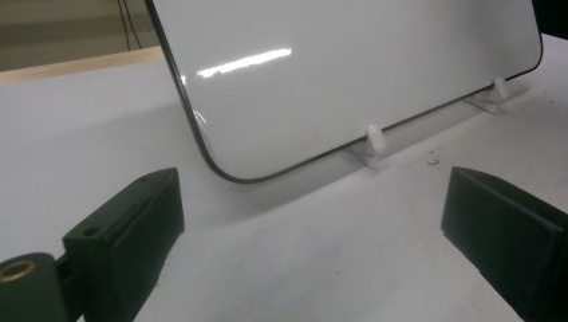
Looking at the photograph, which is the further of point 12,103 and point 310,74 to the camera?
point 12,103

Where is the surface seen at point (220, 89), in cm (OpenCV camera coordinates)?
(-3.9, -4.4, 17.7)

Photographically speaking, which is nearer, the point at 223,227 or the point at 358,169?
the point at 223,227

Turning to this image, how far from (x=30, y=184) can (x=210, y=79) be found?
0.163 m

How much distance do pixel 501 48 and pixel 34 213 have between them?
16.88 inches

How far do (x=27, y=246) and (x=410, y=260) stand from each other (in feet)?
0.780

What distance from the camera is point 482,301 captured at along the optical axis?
162 millimetres

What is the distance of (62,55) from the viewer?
1073 millimetres

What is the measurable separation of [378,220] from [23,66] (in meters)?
1.392

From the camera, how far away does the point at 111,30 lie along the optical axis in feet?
3.581

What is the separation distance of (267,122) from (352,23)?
10.2 cm

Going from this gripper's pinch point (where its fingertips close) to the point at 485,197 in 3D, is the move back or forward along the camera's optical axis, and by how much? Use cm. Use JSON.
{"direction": "back", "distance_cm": 3.7}

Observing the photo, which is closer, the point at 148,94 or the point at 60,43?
the point at 148,94

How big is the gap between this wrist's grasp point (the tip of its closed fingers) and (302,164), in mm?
87

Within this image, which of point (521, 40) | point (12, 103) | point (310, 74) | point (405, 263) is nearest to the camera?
point (405, 263)

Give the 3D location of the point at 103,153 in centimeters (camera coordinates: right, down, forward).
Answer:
(-14.9, -0.6, 23.9)

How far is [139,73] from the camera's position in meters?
0.334

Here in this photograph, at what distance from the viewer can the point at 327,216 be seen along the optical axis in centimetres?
20.1

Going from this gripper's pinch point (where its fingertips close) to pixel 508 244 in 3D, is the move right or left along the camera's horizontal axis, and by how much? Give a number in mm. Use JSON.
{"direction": "right", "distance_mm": 45}

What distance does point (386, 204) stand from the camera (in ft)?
0.689

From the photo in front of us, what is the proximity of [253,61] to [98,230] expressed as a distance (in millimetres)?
148

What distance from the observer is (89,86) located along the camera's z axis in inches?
12.22

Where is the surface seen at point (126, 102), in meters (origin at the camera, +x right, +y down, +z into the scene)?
(-0.159, -0.059, 0.291)

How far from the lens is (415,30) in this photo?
0.791 ft

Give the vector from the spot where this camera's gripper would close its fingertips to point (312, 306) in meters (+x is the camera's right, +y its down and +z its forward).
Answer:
(0.006, 0.072, 0.045)

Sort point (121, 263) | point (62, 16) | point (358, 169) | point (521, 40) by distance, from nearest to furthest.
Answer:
point (121, 263), point (358, 169), point (521, 40), point (62, 16)

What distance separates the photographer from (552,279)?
0.061 metres
